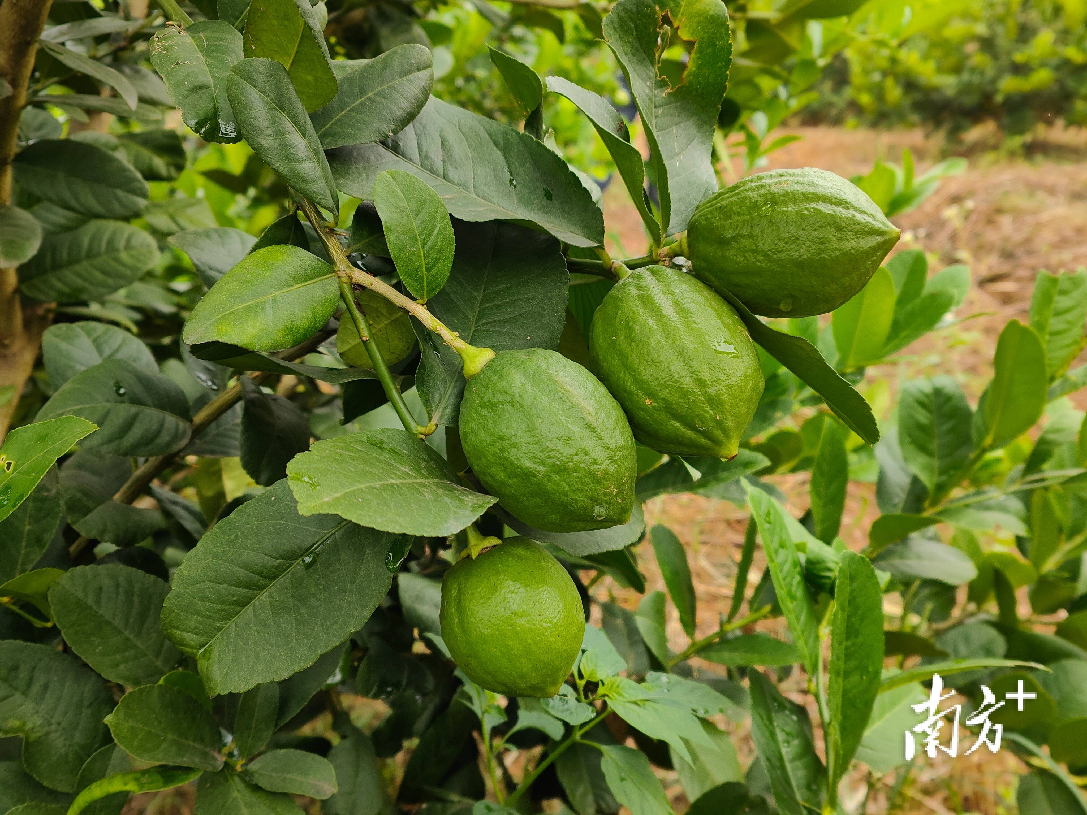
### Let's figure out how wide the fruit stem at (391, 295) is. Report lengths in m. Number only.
0.004

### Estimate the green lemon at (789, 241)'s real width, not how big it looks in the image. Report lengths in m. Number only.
0.052

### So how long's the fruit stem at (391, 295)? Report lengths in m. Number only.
0.087

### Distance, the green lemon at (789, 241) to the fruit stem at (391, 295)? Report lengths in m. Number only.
0.141

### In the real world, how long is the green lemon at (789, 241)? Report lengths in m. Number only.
0.074

